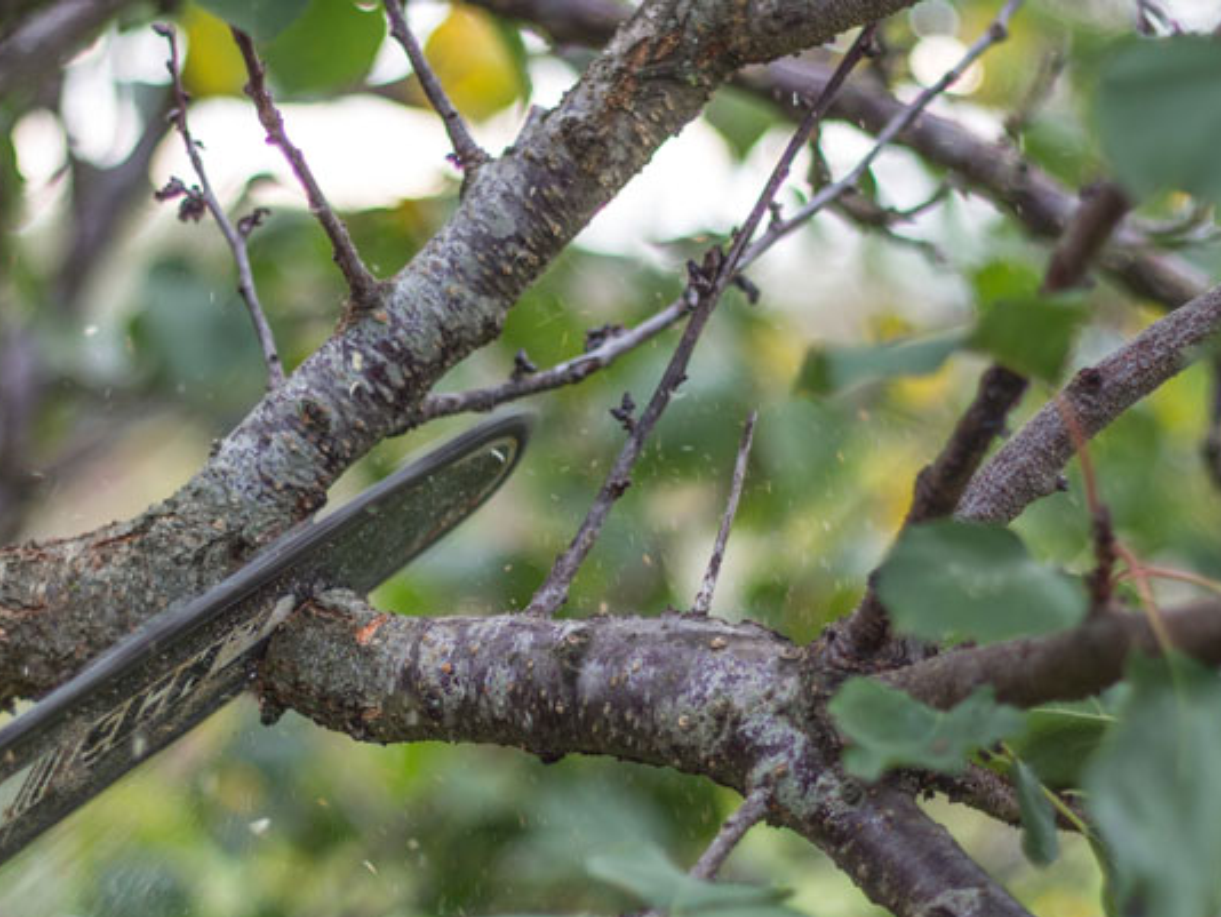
How far from the camera would you say the thin twig located at x=682, y=357 is, in mm? Digits only. 629
How far from the camera would you say the branching limb located at x=721, y=744 is, in mm? Digits only. 565
How far from the camera would you say the spot at x=687, y=60 is, in mm? Digits only. 632
How far from the camera would you say the spot at x=579, y=161 is, in mm? Digits only. 641
